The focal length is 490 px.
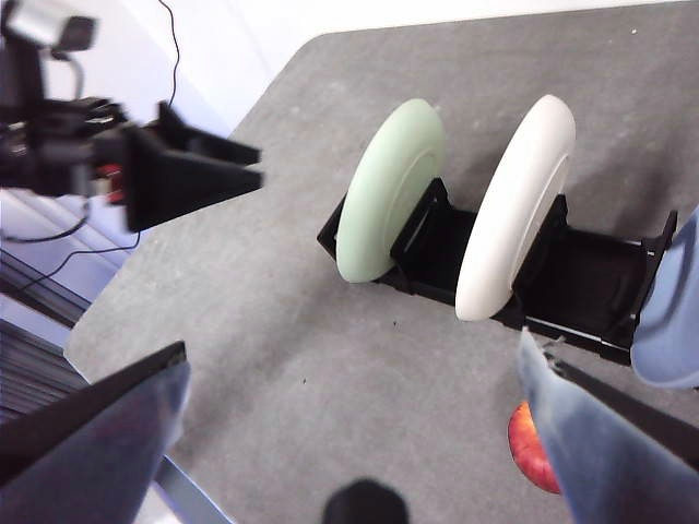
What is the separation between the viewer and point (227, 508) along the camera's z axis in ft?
1.674

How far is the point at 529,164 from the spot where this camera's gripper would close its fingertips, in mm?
248

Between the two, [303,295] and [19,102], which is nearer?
[19,102]

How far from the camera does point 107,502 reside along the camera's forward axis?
9.5cm

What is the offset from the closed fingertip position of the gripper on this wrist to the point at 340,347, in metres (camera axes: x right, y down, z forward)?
(-0.020, 0.074, 0.427)

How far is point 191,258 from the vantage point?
31.16 inches

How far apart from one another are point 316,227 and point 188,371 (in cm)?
57.3

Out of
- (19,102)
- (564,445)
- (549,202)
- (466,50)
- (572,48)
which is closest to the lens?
(564,445)

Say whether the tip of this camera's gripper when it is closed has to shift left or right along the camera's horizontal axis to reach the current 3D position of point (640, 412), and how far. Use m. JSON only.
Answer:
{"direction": "right", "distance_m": 0.054}

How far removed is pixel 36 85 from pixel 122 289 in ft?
1.827

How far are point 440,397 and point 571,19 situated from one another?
1.865 ft

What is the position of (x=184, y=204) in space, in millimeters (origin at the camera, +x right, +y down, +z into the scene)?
(-124, -40, 351)

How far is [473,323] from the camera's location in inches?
19.76

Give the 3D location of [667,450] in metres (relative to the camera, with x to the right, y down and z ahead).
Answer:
(0.051, 0.031, 0.082)

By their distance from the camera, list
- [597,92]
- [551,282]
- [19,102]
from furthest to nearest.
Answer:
[597,92] → [551,282] → [19,102]

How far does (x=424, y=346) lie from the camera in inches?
20.17

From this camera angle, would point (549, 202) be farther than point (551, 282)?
No

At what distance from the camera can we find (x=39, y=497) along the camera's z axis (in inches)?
3.01

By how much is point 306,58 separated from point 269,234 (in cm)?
46.6

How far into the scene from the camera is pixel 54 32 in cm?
31.0

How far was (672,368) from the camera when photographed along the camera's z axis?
0.335 metres

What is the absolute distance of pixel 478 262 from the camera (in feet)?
1.145

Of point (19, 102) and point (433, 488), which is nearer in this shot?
point (19, 102)

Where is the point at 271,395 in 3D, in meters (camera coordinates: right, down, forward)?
(-0.100, 0.156, 0.566)

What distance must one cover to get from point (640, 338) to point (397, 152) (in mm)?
252

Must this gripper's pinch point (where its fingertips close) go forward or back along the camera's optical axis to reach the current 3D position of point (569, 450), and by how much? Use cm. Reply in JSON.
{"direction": "back", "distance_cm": 2.4}

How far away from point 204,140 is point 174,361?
30.4 cm
